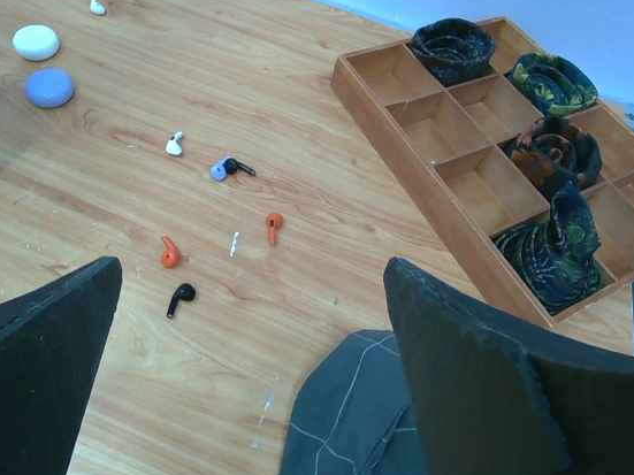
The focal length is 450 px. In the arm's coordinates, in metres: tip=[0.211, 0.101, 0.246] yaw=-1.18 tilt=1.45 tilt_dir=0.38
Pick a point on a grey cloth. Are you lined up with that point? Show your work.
Grey cloth: pixel (351, 435)
Going straight down, the gripper lands at: (229, 402)
Error right in the picture ~ 0.082 m
Error up in the picture ~ -0.029 m
Picture right, in the arm's axes = (cos(yaw), sin(yaw)) = (cos(-1.18), sin(-1.18)) = (0.381, -0.925)
Picture up, in the arm's axes = (-sin(yaw), cos(yaw)) = (0.925, 0.381)
Move = error right * picture right + error up * picture up = 0.082 * (0.381, -0.925) + (-0.029) * (0.925, 0.381) = (0.004, -0.087) m
Target = tip + move = (0.211, 0.101) + (0.004, -0.087) = (0.215, 0.014) m
Length of the move = sqrt(0.004**2 + (-0.087)**2) = 0.087 m
Lined up (within 0.02 m)? 0.087 >= 0.02, so no
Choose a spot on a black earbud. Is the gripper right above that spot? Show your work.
Black earbud: pixel (185, 293)
Going straight down, the gripper lands at: (229, 402)
Error right in the picture ~ -0.041 m
Error up in the picture ~ 0.086 m
Picture right, in the arm's axes = (cos(yaw), sin(yaw)) = (cos(-1.18), sin(-1.18)) = (0.381, -0.925)
Picture up, in the arm's axes = (-sin(yaw), cos(yaw)) = (0.925, 0.381)
Move = error right * picture right + error up * picture up = -0.041 * (0.381, -0.925) + 0.086 * (0.925, 0.381) = (0.064, 0.071) m
Target = tip + move = (0.211, 0.101) + (0.064, 0.071) = (0.275, 0.172) m
Length of the move = sqrt(0.064**2 + 0.071**2) = 0.096 m
Lined up (within 0.02 m)? 0.096 >= 0.02, so no
